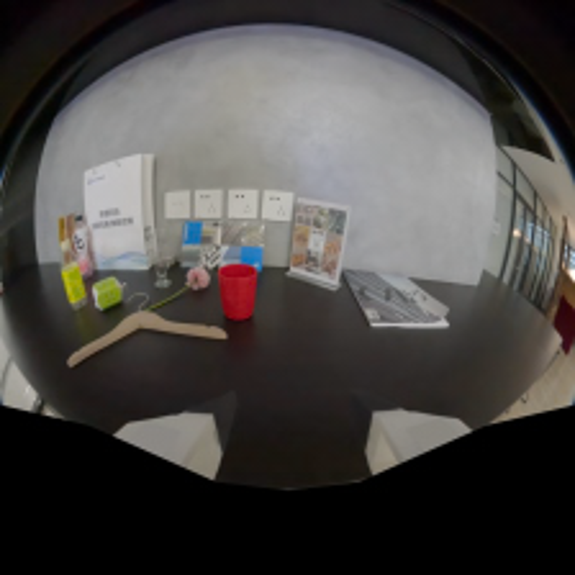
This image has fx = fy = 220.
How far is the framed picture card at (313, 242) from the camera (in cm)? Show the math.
Physical size ≈ 13.2 cm
Edges: (293, 240), (342, 247)
Size in the image = √((342 − 293)² + (247 − 240)²) = 49 px
Distance = focal length × physical size / size in the image = 220 × 13.2 / 49 = 59.3 cm
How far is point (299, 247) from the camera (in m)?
0.60
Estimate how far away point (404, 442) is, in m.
0.07
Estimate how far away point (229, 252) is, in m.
0.62
